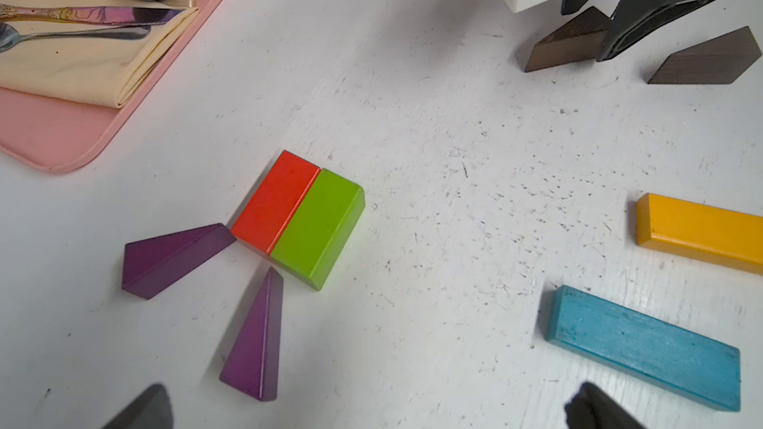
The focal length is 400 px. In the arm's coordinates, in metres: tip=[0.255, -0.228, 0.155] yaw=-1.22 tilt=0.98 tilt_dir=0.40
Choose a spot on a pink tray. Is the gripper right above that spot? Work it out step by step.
Pink tray: at (54, 132)
Spot straight below the gripper: (388, 405)
Gap right in the picture ≈ -0.254 m
Gap up in the picture ≈ 0.174 m
Picture right, in the arm's axes = (cos(yaw), sin(yaw)) = (cos(-1.22), sin(-1.22)) = (0.344, -0.939)
Picture up, in the arm's axes = (-sin(yaw), cos(yaw)) = (0.939, 0.344)
Move = gap right × picture right + gap up × picture up = -0.254 × (0.344, -0.939) + 0.174 × (0.939, 0.344) = (0.076, 0.298) m
Target = tip + move = (0.255, -0.228) + (0.076, 0.298) = (0.331, 0.070) m
Distance to move = √(0.076² + 0.298²) = 0.308 m
Lined up (within 0.02 m)? 0.308 ≥ 0.02, so no
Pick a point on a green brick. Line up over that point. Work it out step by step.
Green brick: at (317, 232)
Spot straight below the gripper: (388, 405)
Gap right in the picture ≈ -0.038 m
Gap up in the picture ≈ 0.083 m
Picture right, in the arm's axes = (cos(yaw), sin(yaw)) = (cos(-1.22), sin(-1.22)) = (0.344, -0.939)
Picture up, in the arm's axes = (-sin(yaw), cos(yaw)) = (0.939, 0.344)
Move = gap right × picture right + gap up × picture up = -0.038 × (0.344, -0.939) + 0.083 × (0.939, 0.344) = (0.065, 0.064) m
Target = tip + move = (0.255, -0.228) + (0.065, 0.064) = (0.320, -0.164) m
Distance to move = √(0.065² + 0.064²) = 0.091 m
Lined up before moving (within 0.02 m)? 0.091 ≥ 0.02, so no
